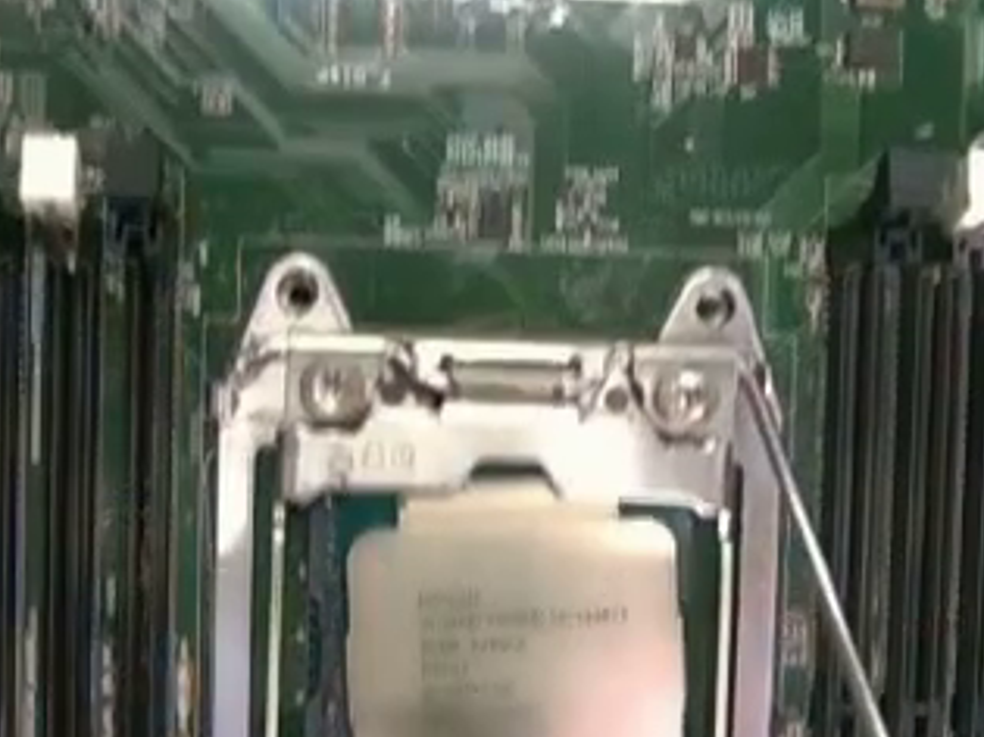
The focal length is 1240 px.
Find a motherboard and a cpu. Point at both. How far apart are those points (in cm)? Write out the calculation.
Motherboard: pixel (435, 51), depth ≈ 16.8 cm
Cpu: pixel (523, 651), depth ≈ 16.3 cm
Gap across the image ≈ 8.1 cm
Depth gap = 16.8 - 16.3 = 0.5 cm
Distance = √(gap across the image² + depth gap²) = √(8.1² + 0.5²) = 8.1 cm
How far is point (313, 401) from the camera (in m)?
0.163
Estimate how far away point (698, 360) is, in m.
0.166
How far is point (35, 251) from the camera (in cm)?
16.0
